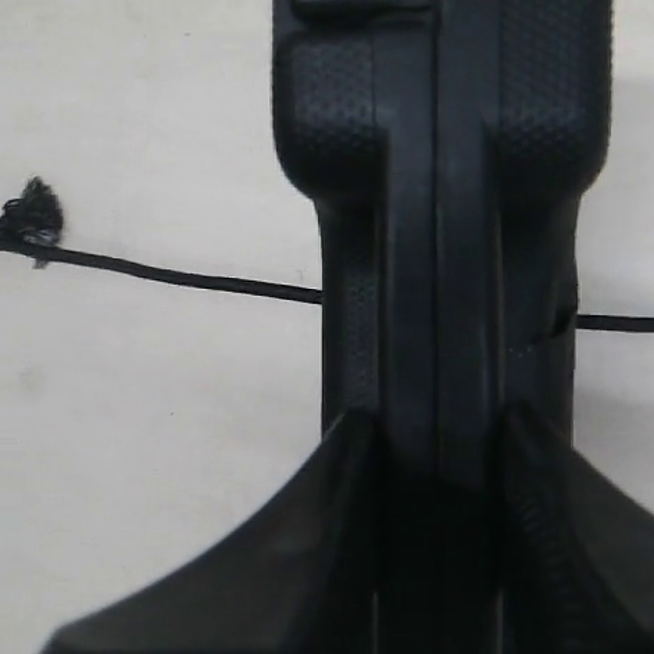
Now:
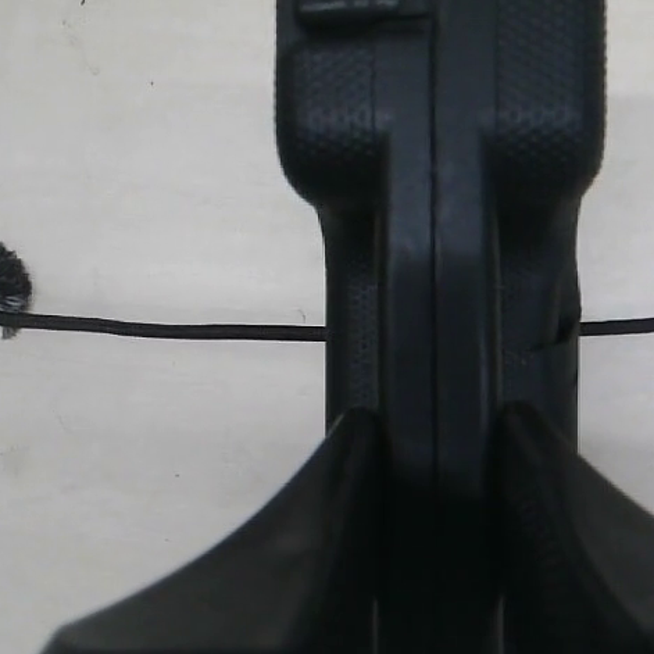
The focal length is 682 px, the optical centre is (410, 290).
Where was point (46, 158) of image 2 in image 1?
[84, 102]
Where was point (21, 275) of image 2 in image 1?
[54, 211]
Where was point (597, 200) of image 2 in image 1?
[601, 189]
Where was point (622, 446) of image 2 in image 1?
[598, 441]
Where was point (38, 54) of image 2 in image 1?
[84, 0]
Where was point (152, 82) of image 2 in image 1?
[185, 35]
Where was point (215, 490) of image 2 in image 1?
[208, 432]
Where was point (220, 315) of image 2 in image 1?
[227, 268]
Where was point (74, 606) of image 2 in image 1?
[75, 519]
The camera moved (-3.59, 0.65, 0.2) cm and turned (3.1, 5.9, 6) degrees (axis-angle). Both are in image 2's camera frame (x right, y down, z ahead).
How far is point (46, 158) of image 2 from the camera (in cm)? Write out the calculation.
In image 1: (84, 102)
Lens distortion: small
Without the rotation = (84, 102) rotated by (-3.1, -5.9, -6) degrees = (-19, 172)
Disparity in x = -19 - 46 = -65 px
Pixels from centre = -19 - 410 = -429 px
Depth = (focal length · move right - pixels from centre · move ahead) / disparity = (682 · (-3.59) - (-429) · 0.2) / (-65) = (-2448.38 - (-85.8)) / (-65) = -2362.58 / (-65) = 36.3 cm
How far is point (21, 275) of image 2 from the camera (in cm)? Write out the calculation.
In image 1: (54, 211)
Lens distortion: small
Without the rotation = (54, 211) rotated by (-3.1, -5.9, -6) degrees = (-44, 288)
Disparity in x = -44 - 21 = -65 px
Pixels from centre = -44 - 410 = -454 px
Depth = (focal length · move right - pixels from centre · move ahead) / disparity = (682 · (-3.59) - (-454) · 0.2) / (-65) = (-2448.38 - (-90.8)) / (-65) = -2357.58 / (-65) = 36.3 cm
